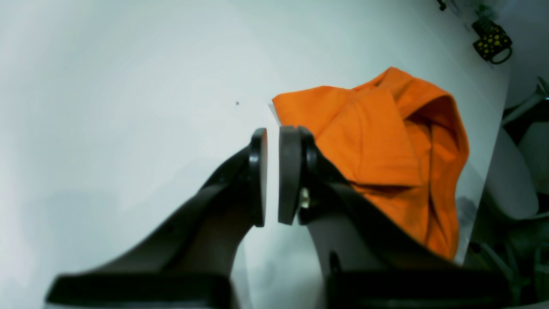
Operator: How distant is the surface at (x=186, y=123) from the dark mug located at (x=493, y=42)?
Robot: around 92.6 centimetres
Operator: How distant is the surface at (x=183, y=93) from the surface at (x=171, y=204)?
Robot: around 9.6 centimetres
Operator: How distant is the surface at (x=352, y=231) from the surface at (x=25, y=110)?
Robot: around 21.1 centimetres
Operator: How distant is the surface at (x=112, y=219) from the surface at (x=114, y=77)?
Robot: around 11.0 centimetres
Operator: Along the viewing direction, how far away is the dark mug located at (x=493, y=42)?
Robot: around 68.6 centimetres
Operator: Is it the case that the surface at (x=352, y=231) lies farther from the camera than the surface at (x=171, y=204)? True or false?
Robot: false
